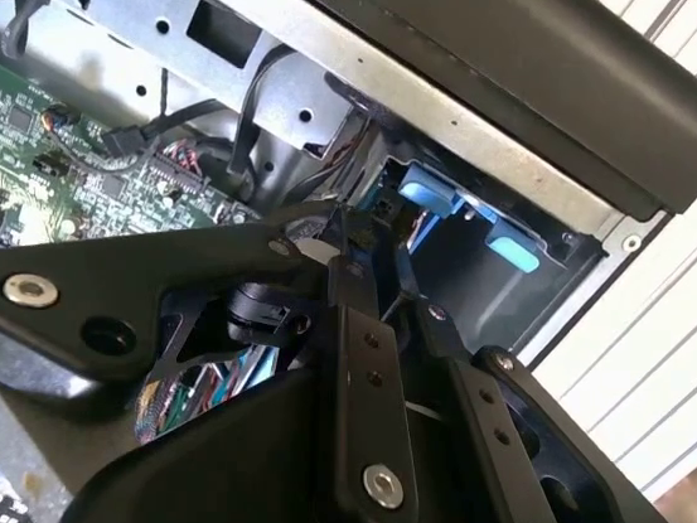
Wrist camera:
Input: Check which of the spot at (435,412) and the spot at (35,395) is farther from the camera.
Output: Looks like the spot at (435,412).
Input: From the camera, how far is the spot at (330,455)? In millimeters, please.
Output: Somewhere near 66 mm.
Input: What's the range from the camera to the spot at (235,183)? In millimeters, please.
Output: Roughly 292 mm.
